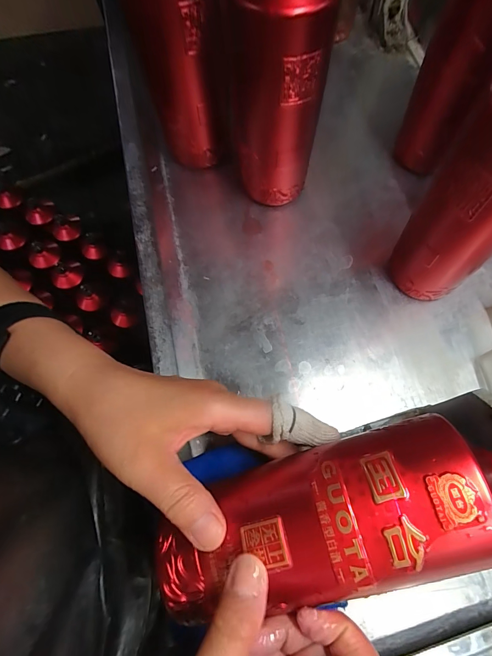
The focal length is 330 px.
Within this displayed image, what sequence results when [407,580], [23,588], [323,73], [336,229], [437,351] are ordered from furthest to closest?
1. [336,229]
2. [437,351]
3. [323,73]
4. [23,588]
5. [407,580]

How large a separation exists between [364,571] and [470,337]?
0.894 ft

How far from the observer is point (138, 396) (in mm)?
196

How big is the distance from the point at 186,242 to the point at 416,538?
33.7 centimetres

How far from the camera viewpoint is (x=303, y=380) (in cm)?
31.3

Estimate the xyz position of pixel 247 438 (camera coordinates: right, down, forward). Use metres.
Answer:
(0.003, 0.076, 0.220)

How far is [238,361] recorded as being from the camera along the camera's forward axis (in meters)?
0.323

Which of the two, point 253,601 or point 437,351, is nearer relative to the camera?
point 253,601

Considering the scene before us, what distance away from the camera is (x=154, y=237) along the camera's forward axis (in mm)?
376

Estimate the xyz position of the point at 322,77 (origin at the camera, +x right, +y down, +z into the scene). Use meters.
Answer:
(0.065, -0.203, 0.283)

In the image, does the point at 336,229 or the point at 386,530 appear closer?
the point at 386,530

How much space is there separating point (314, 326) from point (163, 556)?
0.757ft

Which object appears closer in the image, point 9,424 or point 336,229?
point 9,424

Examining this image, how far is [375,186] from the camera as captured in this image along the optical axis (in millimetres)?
408

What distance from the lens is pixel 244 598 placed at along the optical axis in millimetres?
145

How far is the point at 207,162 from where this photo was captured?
0.412m

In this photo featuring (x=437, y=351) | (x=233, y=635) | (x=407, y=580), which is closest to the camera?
(x=233, y=635)

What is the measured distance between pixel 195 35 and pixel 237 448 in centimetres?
33.1

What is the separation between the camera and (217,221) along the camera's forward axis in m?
0.397

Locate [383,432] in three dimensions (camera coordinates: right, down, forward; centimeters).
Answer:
(8.5, 6.4, 19.1)

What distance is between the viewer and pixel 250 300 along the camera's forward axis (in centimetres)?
35.1

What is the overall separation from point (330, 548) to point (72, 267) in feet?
2.994

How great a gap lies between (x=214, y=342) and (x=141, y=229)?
15.2cm
